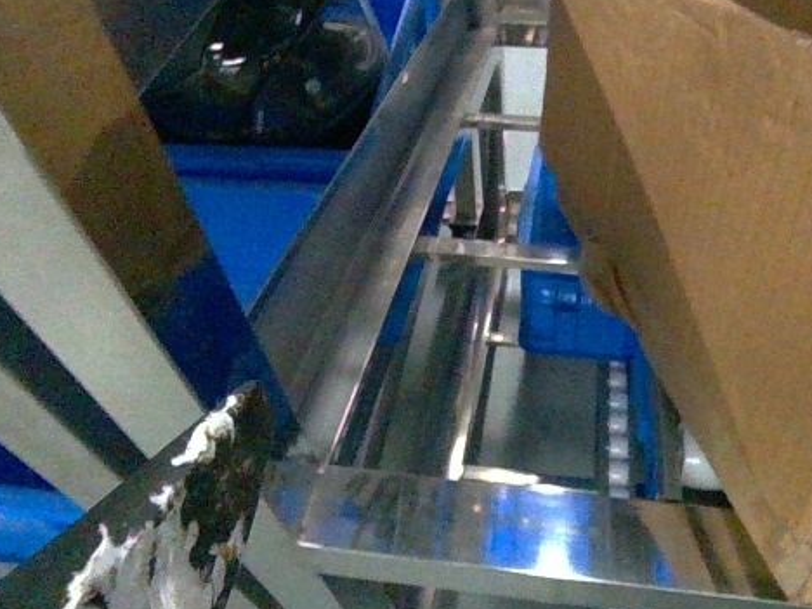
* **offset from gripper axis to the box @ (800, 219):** right 7.8 cm, down 2.8 cm
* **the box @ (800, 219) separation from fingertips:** 13.5 cm
